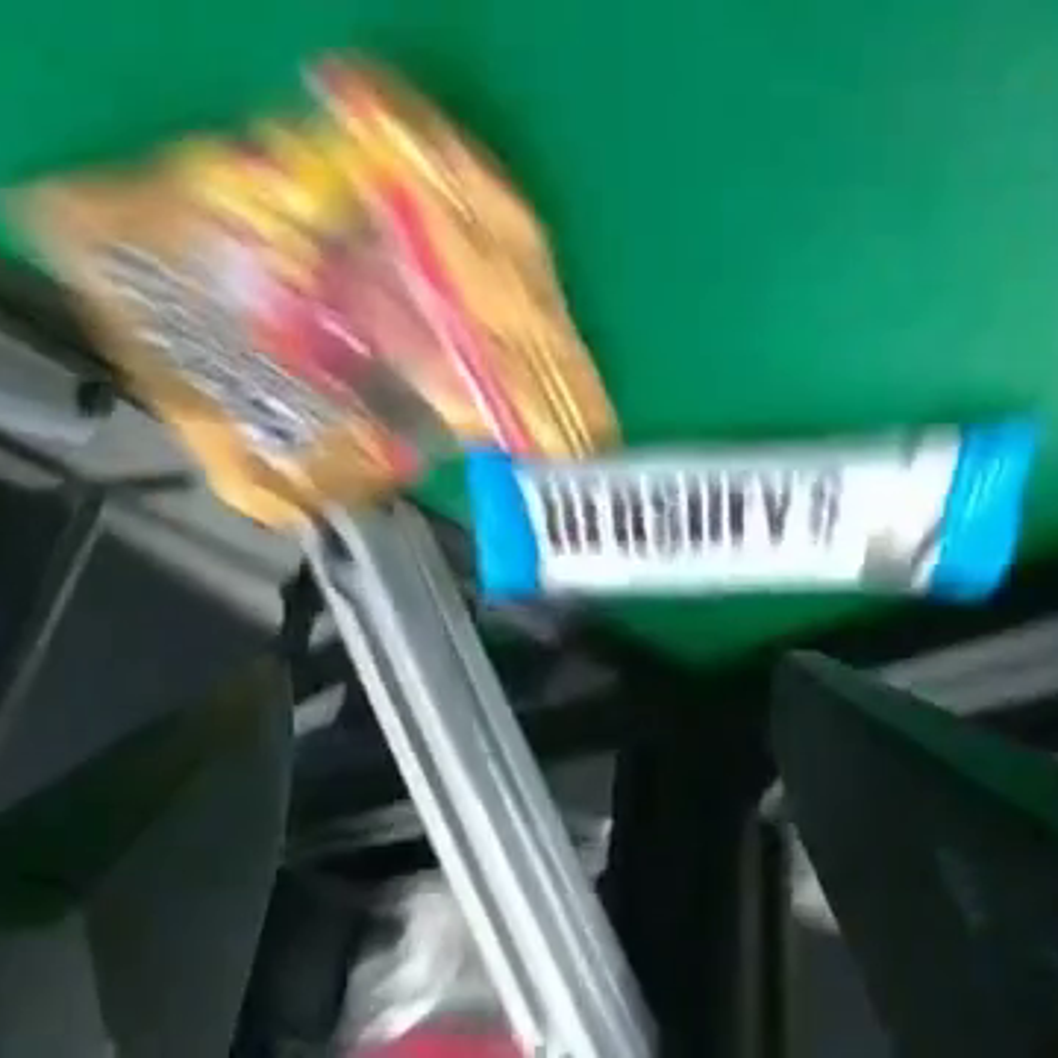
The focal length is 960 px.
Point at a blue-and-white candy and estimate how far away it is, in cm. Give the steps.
Pixel: (750, 515)
Edge pixels: (474, 536), (1020, 508)
Size in pixels = sqrt((1020 - 474)**2 + (536 - 508)**2) = 547 px
Real size ~ 9.9 cm
Distance from the camera = focal length * real size / size in pixels = 960 * 9.9 / 547 = 17.4 cm
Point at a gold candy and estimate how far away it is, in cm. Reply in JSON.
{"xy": [310, 280], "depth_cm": 14.7}
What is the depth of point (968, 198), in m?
0.127
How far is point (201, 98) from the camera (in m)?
0.135
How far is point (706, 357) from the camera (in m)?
0.158
